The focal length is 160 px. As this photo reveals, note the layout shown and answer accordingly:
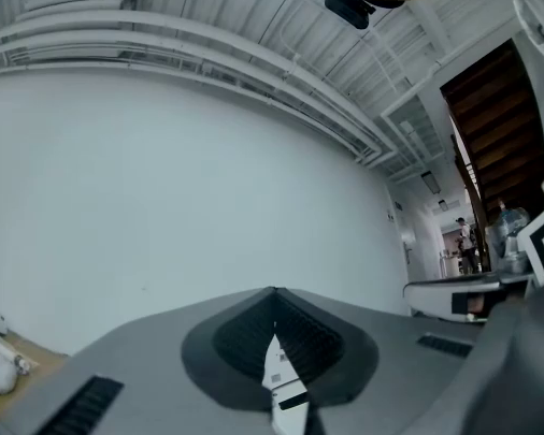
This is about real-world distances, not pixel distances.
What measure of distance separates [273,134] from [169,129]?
2.736ft

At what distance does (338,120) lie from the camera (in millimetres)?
1416

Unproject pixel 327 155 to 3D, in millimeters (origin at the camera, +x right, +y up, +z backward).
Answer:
(606, 678, -1647)

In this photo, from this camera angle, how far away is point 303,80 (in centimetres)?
104.1

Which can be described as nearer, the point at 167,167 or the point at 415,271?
the point at 167,167

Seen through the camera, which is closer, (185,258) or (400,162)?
(185,258)

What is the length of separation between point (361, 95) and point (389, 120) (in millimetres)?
422

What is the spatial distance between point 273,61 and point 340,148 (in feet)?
4.359

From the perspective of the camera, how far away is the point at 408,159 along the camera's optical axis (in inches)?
83.88

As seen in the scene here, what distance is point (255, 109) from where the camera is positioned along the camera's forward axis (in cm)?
133.1

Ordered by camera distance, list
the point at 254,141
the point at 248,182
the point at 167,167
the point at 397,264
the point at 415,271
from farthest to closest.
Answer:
the point at 415,271 > the point at 397,264 > the point at 254,141 > the point at 248,182 > the point at 167,167

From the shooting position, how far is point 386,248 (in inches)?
65.65

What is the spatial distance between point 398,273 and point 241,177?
209.4 centimetres

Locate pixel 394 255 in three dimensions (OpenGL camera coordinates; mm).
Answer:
(1514, -482, -1729)

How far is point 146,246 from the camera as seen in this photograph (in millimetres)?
637

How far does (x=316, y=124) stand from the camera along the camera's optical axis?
1442mm

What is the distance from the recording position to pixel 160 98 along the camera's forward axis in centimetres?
88.7

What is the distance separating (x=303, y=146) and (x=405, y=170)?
2176mm

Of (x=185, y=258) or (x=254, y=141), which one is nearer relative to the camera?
(x=185, y=258)

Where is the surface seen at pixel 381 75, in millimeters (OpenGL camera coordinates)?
(1132, 1450, -1137)

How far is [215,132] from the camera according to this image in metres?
1.029

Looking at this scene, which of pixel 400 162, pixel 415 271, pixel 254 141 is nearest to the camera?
pixel 254 141

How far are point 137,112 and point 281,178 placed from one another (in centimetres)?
113.0
